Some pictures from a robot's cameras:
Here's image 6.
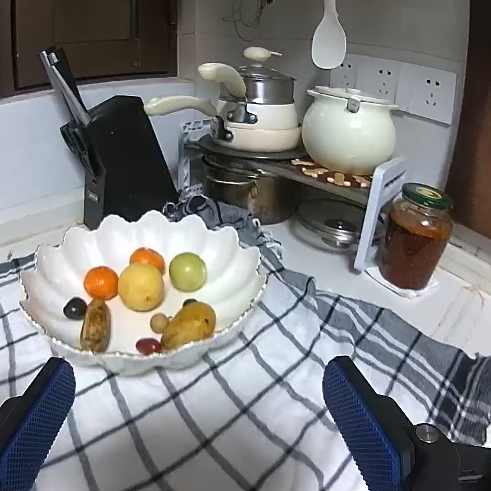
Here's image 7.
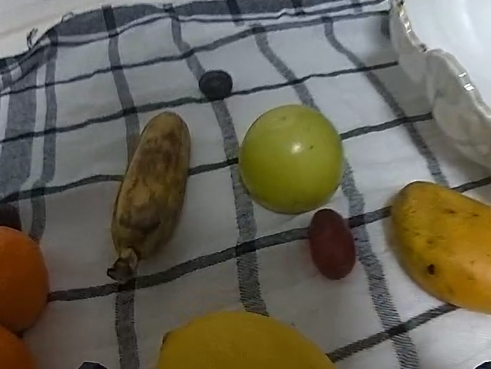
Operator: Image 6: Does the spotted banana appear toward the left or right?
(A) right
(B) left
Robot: (B)
